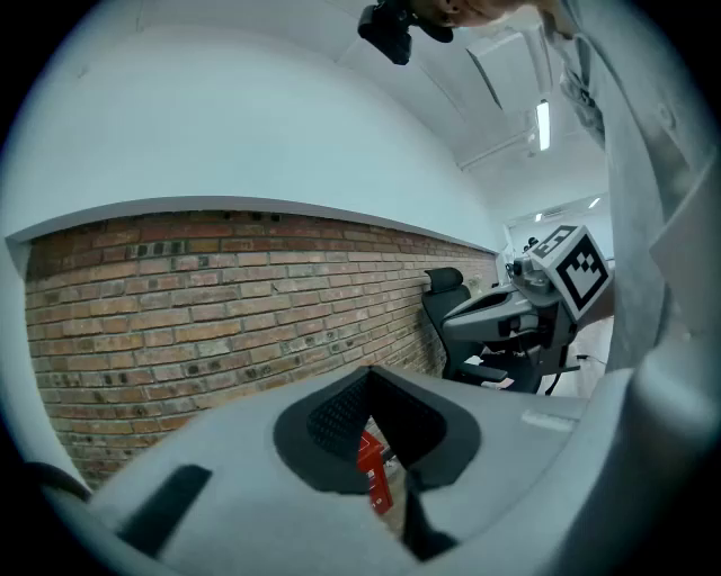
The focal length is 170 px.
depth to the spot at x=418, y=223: 103 centimeters.
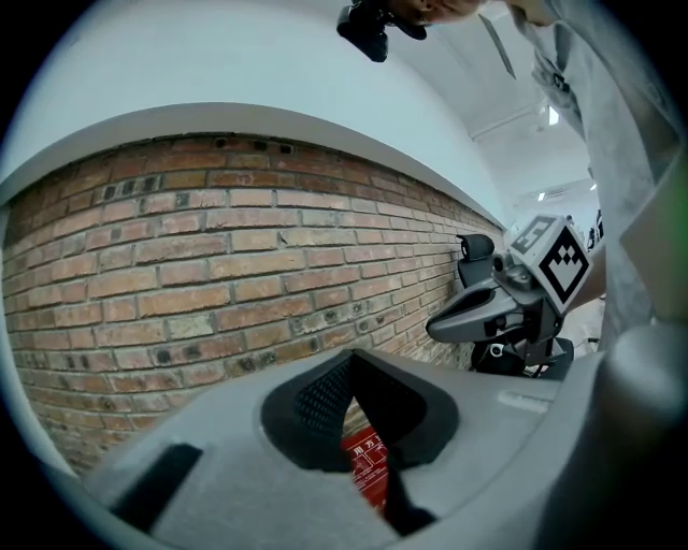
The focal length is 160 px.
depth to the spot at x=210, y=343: 29 centimeters.
